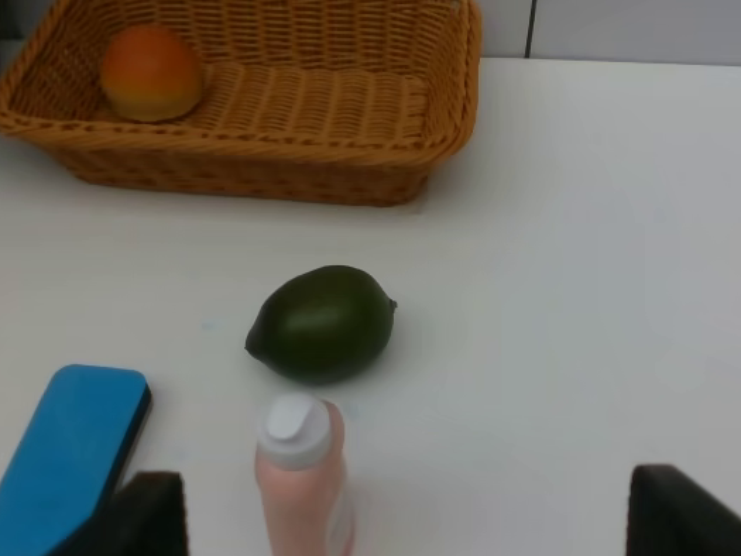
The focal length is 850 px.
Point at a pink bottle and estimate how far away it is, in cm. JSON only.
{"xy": [308, 515], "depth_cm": 32.1}
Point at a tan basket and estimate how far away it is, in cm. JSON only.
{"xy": [340, 96], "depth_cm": 60.1}
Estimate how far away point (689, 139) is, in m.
0.573
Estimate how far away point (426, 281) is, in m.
0.495
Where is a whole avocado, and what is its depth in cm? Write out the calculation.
Pixel: (321, 329)
Opposite edges: (270, 296), (381, 352)
Size in the image = sqrt((381 - 270)^2 + (352 - 296)^2) = 124 px
Real size ≈ 6.4 cm
Distance from the camera = focal length * real size / size in the image = 850 * 6.4 / 124 = 43.9 cm
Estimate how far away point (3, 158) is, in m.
0.565
